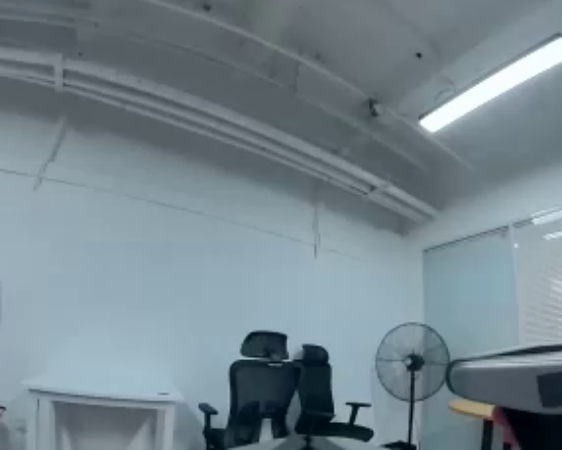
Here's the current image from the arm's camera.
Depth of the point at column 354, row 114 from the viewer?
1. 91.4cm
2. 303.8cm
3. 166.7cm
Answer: 2
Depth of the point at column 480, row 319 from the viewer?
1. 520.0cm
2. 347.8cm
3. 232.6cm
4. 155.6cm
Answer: 3
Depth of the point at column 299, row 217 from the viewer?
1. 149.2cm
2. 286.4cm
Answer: 2
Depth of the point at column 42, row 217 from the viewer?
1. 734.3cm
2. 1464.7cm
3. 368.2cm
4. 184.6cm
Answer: 4
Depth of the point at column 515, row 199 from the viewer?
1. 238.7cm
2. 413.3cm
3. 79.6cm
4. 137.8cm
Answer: 1
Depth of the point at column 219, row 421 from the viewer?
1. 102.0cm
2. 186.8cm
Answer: 2
